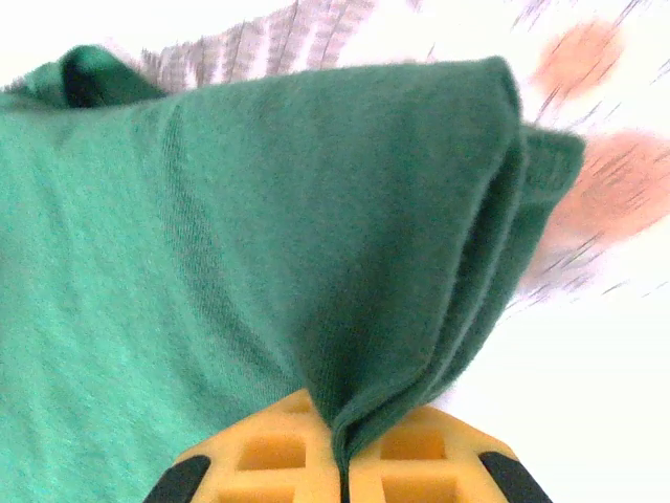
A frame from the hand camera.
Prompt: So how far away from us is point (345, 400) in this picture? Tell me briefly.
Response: Around 8.1 centimetres.

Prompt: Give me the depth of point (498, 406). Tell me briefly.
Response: It's roughly 12.9 centimetres from the lens.

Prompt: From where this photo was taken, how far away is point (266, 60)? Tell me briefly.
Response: Depth: 15.9 centimetres.

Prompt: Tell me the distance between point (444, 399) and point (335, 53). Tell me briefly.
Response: 12.7 centimetres

